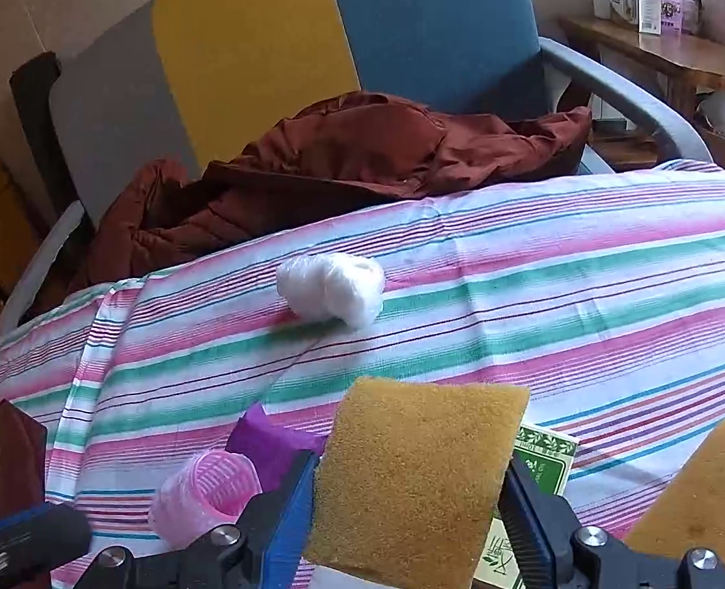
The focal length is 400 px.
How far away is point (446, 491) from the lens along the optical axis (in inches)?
3.66

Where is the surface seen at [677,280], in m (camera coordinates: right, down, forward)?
(0.209, -0.018, 0.207)

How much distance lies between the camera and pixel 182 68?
0.68 meters

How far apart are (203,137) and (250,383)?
719 millimetres

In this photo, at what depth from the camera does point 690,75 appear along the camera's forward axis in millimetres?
444

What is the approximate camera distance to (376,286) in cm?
23.3

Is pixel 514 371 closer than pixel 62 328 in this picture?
Yes

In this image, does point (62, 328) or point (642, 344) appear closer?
point (642, 344)

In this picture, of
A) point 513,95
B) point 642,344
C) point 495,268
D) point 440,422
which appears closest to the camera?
point 440,422

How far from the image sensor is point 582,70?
0.53 meters

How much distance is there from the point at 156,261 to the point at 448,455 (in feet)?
1.44

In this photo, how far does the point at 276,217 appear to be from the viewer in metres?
0.41

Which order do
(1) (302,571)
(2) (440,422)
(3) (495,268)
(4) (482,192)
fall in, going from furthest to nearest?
(4) (482,192) > (3) (495,268) > (1) (302,571) > (2) (440,422)

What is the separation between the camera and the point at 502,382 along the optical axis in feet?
0.66

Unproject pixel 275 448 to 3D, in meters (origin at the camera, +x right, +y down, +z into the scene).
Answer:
(-0.043, 0.073, 0.179)

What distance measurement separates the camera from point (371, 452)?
10.6 cm

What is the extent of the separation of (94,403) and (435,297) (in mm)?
301

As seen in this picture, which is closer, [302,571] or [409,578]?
[409,578]

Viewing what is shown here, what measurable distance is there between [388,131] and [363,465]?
0.37 meters

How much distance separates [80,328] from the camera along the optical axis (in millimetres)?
359

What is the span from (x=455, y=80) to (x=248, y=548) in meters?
0.81

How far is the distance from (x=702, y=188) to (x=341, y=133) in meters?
0.37

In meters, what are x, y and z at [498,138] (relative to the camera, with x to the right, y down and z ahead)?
(0.143, -0.176, 0.400)
